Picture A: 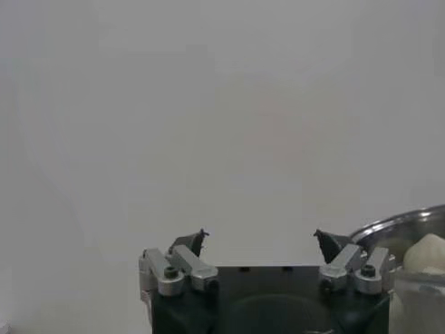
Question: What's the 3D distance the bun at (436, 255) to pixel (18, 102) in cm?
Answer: 78.1 centimetres.

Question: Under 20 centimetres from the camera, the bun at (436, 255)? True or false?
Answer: False.

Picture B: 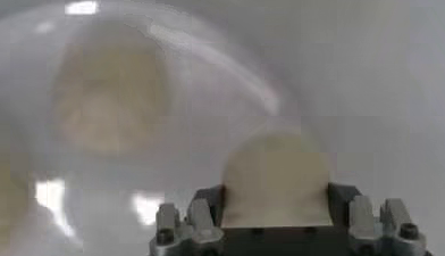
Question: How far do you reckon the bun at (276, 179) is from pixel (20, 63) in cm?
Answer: 20.6 centimetres.

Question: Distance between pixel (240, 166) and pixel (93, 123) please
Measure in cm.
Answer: 13.4 centimetres.

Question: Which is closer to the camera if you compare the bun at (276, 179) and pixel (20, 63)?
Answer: The bun at (276, 179).

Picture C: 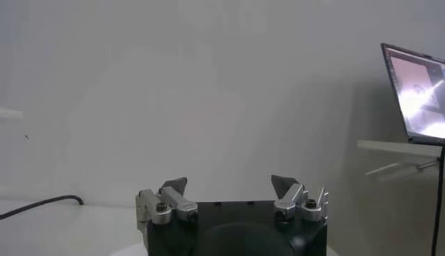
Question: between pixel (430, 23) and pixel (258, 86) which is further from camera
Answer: Pixel (430, 23).

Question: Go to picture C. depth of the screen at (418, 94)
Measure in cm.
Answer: 52.4 centimetres.

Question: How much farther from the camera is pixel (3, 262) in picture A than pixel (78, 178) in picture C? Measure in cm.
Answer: 14.9 centimetres.

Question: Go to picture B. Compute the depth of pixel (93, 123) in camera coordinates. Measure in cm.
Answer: 30.5 centimetres.

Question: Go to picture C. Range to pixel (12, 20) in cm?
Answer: 46.5 centimetres.

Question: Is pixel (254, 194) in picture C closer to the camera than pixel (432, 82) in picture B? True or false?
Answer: False.

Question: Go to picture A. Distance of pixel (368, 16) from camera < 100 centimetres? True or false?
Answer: True.

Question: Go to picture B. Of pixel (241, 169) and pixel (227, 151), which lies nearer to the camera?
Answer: Pixel (241, 169).

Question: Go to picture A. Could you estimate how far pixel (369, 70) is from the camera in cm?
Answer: 64.3 centimetres.

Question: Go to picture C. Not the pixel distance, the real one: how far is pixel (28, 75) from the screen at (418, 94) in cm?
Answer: 86.1 centimetres.

